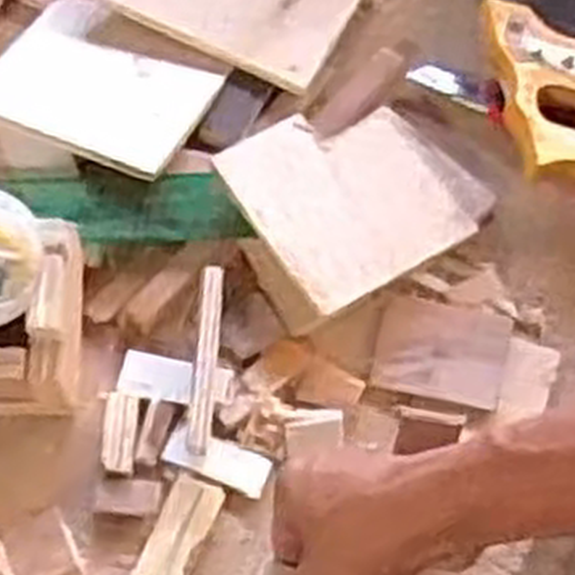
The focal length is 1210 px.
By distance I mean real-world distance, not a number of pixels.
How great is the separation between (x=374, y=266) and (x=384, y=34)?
18.5 cm

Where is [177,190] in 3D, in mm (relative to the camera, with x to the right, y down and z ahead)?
(-67, -59, 740)

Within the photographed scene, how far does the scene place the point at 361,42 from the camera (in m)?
0.805

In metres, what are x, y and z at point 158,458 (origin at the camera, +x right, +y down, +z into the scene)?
(-0.073, 0.096, 0.679)

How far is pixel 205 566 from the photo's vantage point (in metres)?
0.656

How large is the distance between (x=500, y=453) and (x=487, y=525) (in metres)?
0.035

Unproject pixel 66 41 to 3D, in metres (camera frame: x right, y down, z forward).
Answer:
(-0.143, -0.159, 0.783)

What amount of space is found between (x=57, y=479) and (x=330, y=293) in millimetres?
190

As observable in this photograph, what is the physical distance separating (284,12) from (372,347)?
0.235 m

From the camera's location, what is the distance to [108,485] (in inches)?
26.13

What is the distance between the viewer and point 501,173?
0.766 m

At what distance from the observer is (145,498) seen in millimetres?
669

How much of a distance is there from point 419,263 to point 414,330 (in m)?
0.040

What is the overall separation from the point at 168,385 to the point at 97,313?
6.7cm

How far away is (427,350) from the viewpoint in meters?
0.712

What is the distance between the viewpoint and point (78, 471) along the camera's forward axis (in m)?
0.691

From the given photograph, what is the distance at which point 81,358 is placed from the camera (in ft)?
2.338

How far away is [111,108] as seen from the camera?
0.764 m
